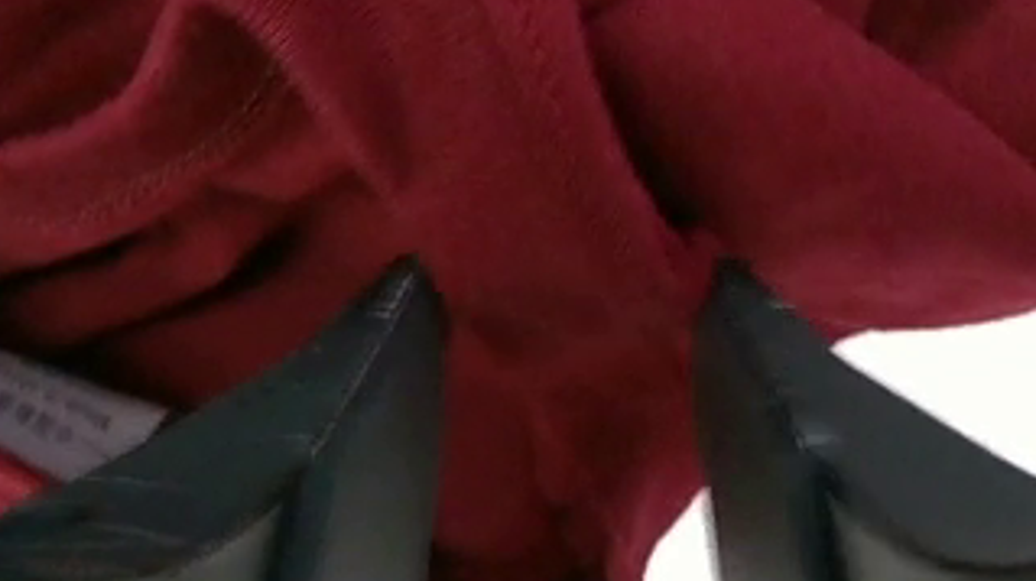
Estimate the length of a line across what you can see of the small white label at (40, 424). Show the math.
Actual size ~ 1.1 cm
Edges: (27, 464), (58, 375)
Apparent size = sqrt((58 - 27)**2 + (464 - 375)**2) = 94 px
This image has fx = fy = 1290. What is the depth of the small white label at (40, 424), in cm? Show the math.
Depth = focal length * actual size / apparent size = 1290 * 1.1 / 94 = 15.1 cm
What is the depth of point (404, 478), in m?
0.12
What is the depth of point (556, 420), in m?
0.15
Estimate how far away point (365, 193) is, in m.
0.15
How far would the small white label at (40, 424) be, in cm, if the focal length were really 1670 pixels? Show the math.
Depth = focal length * actual size / apparent size = 1670 * 1.1 / 94 = 19.5 cm
